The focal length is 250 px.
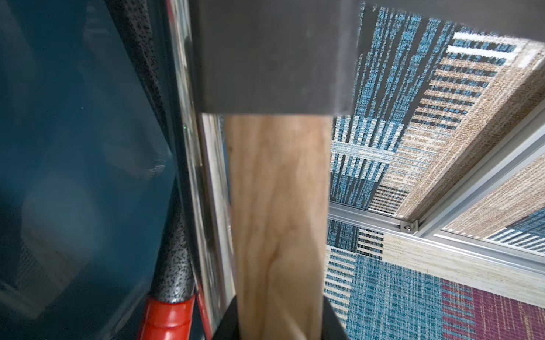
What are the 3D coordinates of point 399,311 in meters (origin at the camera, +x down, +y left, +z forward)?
(0.292, -0.280, 0.533)

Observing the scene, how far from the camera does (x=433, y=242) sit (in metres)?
0.58

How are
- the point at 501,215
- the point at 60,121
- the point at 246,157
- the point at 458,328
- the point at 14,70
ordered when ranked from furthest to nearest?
the point at 458,328
the point at 501,215
the point at 60,121
the point at 14,70
the point at 246,157

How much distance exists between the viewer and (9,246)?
137 mm

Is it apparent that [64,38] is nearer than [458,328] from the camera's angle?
Yes

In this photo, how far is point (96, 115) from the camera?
0.548 feet

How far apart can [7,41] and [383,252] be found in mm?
666

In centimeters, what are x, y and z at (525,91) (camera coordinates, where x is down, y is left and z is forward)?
(-8.6, -29.7, 27.5)

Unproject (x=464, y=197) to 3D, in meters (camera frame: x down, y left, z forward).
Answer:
(0.044, -0.322, 0.400)

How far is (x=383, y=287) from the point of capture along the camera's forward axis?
0.56 metres

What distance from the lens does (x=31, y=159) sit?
5.46 inches

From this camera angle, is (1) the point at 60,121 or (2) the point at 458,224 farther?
(2) the point at 458,224

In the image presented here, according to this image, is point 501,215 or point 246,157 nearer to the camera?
point 246,157

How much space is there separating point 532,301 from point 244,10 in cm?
78.6

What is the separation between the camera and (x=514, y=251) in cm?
53.2

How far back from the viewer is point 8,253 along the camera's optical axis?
0.14 metres

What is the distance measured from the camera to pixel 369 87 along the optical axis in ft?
1.13

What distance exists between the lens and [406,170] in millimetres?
459

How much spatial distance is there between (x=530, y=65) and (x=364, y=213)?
433 millimetres

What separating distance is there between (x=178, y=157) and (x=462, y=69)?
13.21 inches

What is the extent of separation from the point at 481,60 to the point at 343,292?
1.603 feet

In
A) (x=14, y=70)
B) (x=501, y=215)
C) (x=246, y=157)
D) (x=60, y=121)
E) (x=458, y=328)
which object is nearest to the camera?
(x=246, y=157)

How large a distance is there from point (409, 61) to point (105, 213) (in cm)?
34.8
